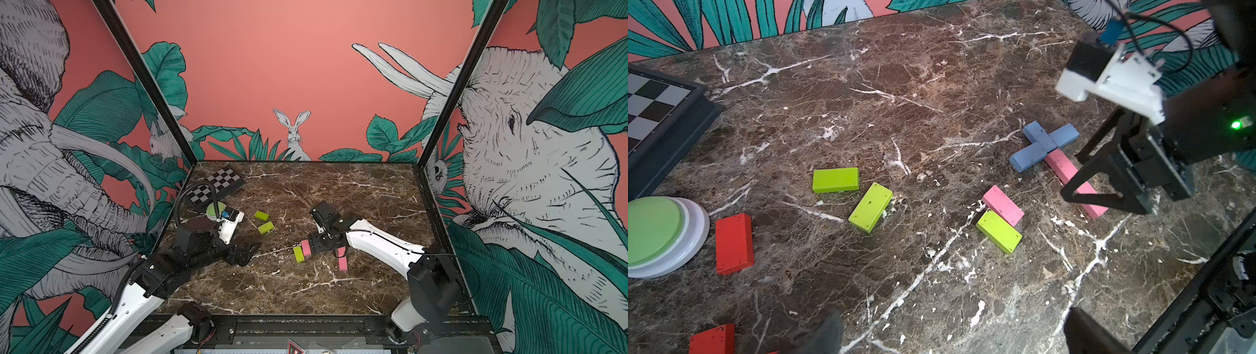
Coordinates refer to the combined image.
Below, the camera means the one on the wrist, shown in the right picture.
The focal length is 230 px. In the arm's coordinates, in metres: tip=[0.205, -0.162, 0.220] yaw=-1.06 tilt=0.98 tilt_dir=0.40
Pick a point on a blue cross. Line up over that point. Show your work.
Blue cross: pixel (1044, 144)
Spot straight below the gripper: (924, 322)
Gap right in the image ≈ 0.196 m
Gap up in the image ≈ 0.257 m
Image right, in the arm's axes = (cos(yaw), sin(yaw)) = (cos(-1.06), sin(-1.06)) = (0.489, -0.872)
Image up, in the arm's axes = (-sin(yaw), cos(yaw)) = (0.872, 0.489)
Move = gap right * image right + gap up * image up = 0.196 * (0.489, -0.872) + 0.257 * (0.872, 0.489) = (0.320, -0.045) m
New position = tip + move = (0.205, -0.162) + (0.320, -0.045) = (0.525, -0.207) m
Distance to move = sqrt(0.320^2 + (-0.045)^2) = 0.323 m
Already lined up (within 0.02 m)? 0.323 >= 0.02, so no
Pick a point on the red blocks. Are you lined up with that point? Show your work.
Red blocks: pixel (733, 244)
Spot straight below the gripper: (924, 322)
Gap right in the image ≈ -0.227 m
Gap up in the image ≈ 0.074 m
Image right, in the arm's axes = (cos(yaw), sin(yaw)) = (cos(-1.06), sin(-1.06)) = (0.489, -0.872)
Image up, in the arm's axes = (-sin(yaw), cos(yaw)) = (0.872, 0.489)
Move = gap right * image right + gap up * image up = -0.227 * (0.489, -0.872) + 0.074 * (0.872, 0.489) = (-0.046, 0.234) m
New position = tip + move = (0.205, -0.162) + (-0.046, 0.234) = (0.159, 0.072) m
Distance to move = sqrt((-0.046)^2 + 0.234^2) = 0.238 m
Lined up (within 0.02 m)? 0.238 >= 0.02, so no
